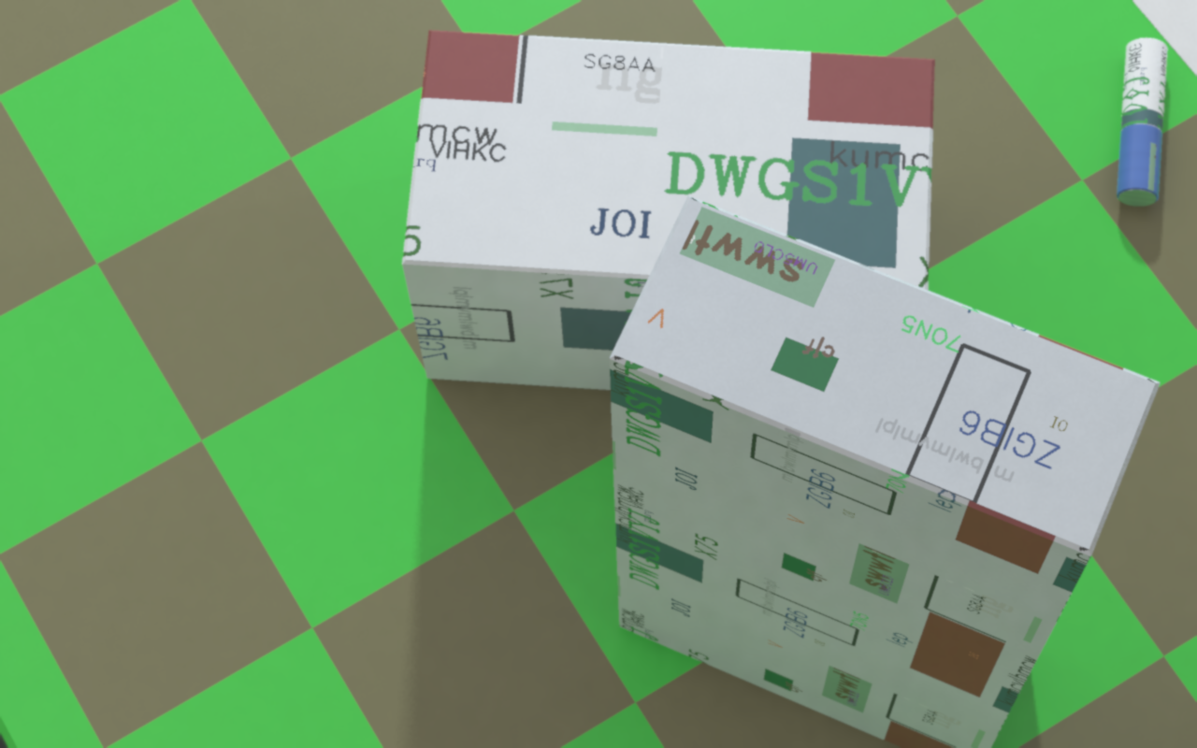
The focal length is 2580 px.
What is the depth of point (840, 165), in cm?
59.0
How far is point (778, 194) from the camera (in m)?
0.588
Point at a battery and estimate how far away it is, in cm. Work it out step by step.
Pixel: (1142, 122)
Edge pixels: (1136, 206), (1147, 39)
Size in pixels = √((1147 − 1136)² + (206 − 39)²) = 167 px
True size ≈ 4.5 cm
Distance from the camera = focal length × true size ÷ size in pixels = 2580 × 4.5 ÷ 167 = 69.5 cm
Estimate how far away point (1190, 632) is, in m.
0.622
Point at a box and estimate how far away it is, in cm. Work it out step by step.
Pixel: (854, 481)
Edge pixels: (611, 398), (1076, 583)
Size in pixels = √((1076 − 611)² + (583 − 398)²) = 500 px
True size ≈ 9.2 cm
Distance from the camera = focal length × true size ÷ size in pixels = 2580 × 9.2 ÷ 500 = 47.5 cm
